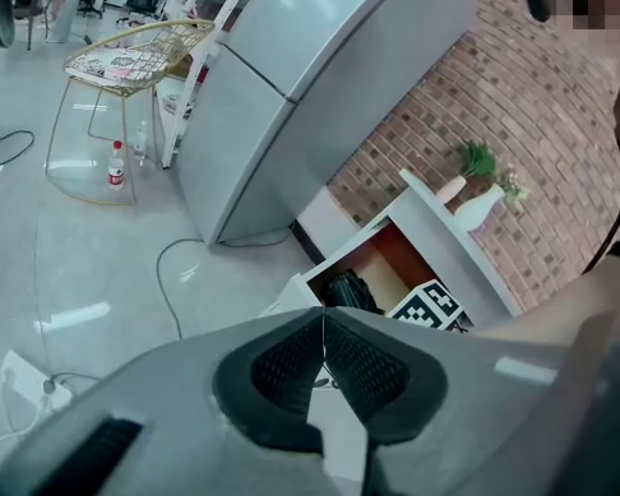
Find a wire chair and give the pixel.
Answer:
(125, 64)

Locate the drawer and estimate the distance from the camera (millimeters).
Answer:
(389, 263), 491 millimeters

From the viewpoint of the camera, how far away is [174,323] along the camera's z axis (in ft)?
1.899

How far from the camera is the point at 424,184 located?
0.759 meters

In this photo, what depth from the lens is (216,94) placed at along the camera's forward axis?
1.694 ft

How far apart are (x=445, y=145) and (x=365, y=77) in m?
0.494

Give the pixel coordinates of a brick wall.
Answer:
(528, 107)

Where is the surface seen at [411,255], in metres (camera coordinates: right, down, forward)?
(0.245, 0.025, 0.438)

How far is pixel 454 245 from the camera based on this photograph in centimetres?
30.3

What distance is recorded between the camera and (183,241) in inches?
29.00

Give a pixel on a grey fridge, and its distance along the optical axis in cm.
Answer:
(324,59), 30.7 cm

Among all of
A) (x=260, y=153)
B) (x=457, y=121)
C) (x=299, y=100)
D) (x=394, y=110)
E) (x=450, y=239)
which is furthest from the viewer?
(x=394, y=110)

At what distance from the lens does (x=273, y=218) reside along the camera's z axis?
95.5 centimetres

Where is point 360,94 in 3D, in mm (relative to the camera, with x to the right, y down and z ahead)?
(163, -494, 491)

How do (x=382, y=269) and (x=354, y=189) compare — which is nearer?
(x=382, y=269)

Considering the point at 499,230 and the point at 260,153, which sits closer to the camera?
the point at 260,153

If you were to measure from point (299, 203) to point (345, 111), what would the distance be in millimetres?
534

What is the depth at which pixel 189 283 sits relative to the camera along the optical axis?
677mm

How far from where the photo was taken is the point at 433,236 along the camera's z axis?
0.326 m

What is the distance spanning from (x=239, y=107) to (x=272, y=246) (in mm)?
688

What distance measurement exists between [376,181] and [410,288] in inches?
23.77

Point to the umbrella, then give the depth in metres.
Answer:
(348, 290), 0.341 metres
